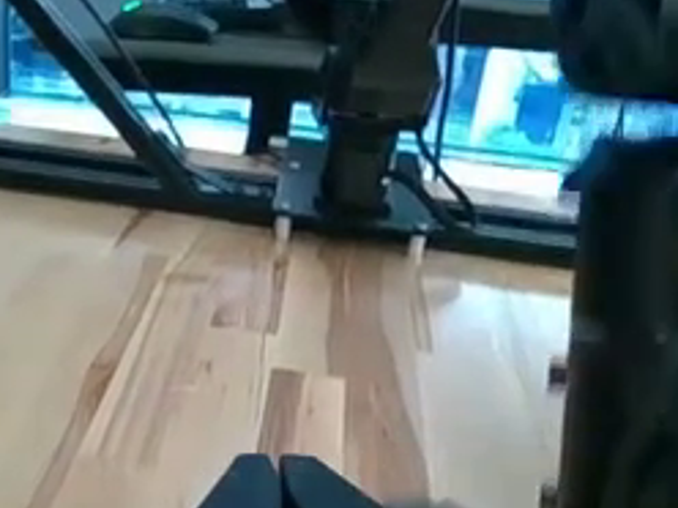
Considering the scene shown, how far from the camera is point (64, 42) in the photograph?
26.66 inches

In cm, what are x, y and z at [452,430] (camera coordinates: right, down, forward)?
(6.1, 9.8, 49.8)

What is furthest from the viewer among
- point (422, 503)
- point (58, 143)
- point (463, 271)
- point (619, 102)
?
point (58, 143)

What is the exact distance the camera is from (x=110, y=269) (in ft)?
2.022

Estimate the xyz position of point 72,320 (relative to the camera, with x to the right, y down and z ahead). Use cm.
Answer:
(-16.8, 4.2, 53.9)

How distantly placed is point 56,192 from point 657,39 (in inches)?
22.36

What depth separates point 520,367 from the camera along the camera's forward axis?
0.578 m

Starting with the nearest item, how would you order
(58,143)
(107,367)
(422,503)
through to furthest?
(422,503)
(107,367)
(58,143)

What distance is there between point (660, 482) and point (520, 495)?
211mm

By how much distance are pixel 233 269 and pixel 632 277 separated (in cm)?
41.9

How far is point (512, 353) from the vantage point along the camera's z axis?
596 mm

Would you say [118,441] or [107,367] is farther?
[107,367]

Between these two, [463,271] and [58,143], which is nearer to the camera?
[463,271]

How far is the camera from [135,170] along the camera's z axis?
2.465ft

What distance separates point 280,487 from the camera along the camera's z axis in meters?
0.090

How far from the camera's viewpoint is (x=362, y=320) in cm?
60.3

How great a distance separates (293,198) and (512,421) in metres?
0.291

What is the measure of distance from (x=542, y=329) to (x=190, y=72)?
0.550 meters

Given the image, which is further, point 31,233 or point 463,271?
point 463,271

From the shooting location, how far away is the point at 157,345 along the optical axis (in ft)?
1.733

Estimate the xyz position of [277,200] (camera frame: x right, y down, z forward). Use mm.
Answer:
(-52, -42, 724)

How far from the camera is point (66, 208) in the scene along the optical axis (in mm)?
704

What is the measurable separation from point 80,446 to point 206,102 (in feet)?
2.213
